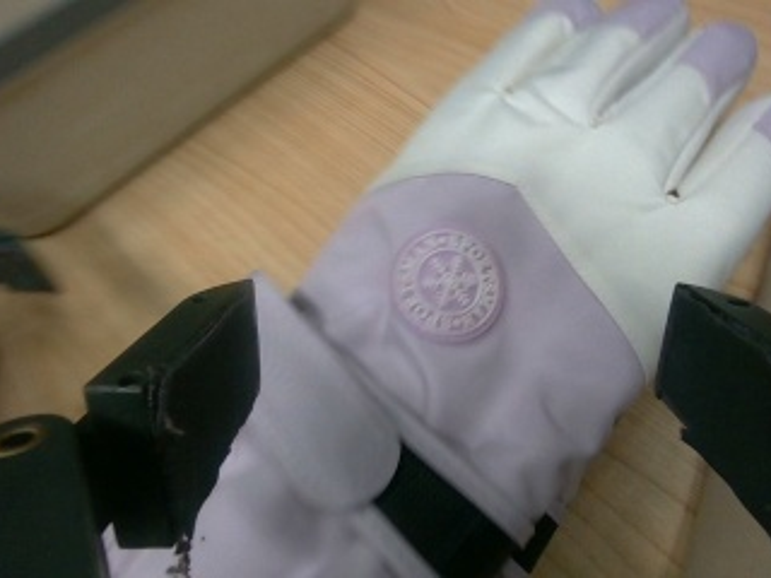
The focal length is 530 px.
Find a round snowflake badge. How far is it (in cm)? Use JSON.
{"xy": [446, 287], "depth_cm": 12.9}
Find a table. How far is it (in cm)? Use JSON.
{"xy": [261, 181], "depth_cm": 26.4}
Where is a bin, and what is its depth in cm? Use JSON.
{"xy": [140, 83], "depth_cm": 25.4}
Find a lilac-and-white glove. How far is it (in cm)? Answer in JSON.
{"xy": [524, 242], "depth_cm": 13.3}
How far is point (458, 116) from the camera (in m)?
0.16
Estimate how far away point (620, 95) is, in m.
0.15
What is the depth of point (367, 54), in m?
0.30
